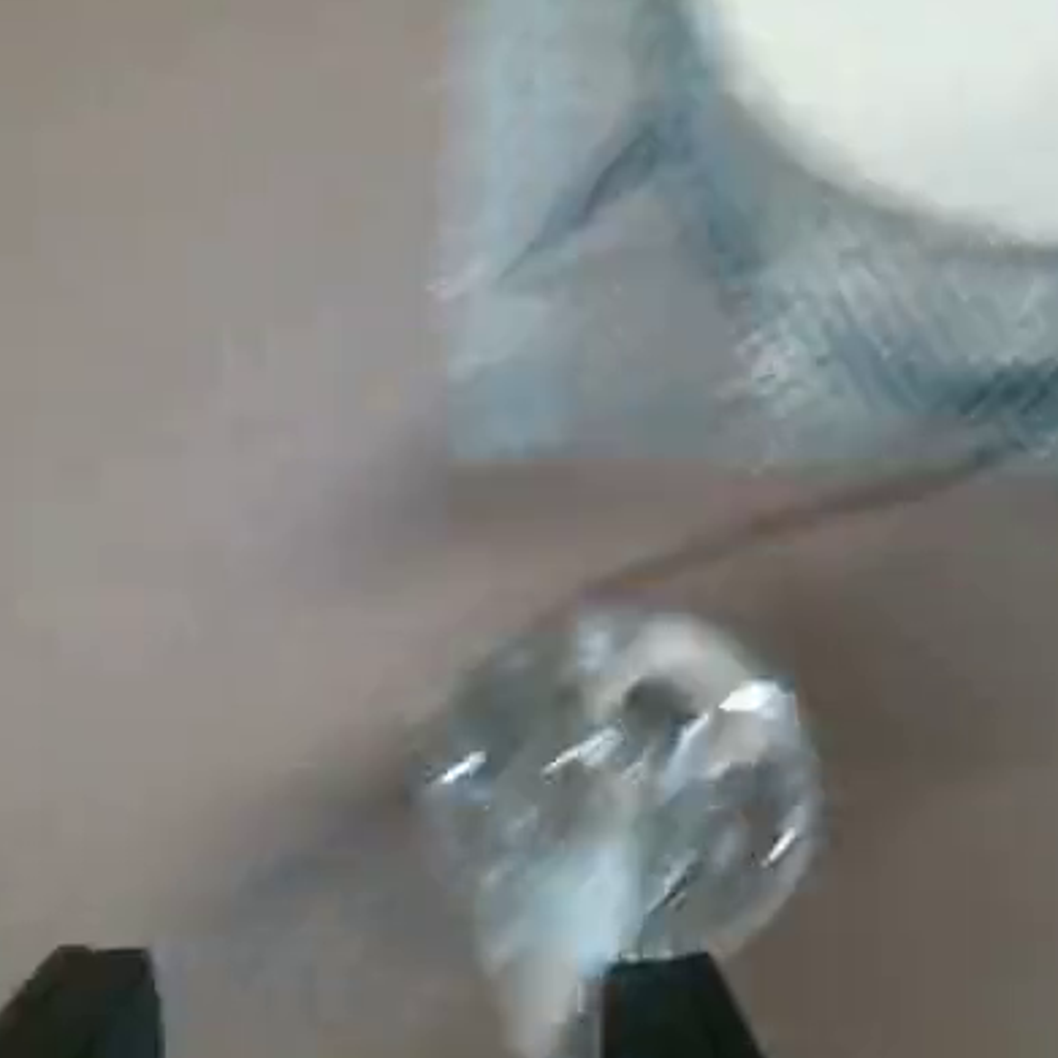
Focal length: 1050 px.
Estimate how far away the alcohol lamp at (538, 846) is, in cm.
26.7
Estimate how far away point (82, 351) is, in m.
0.254
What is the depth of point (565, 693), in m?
0.257
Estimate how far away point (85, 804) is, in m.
0.278
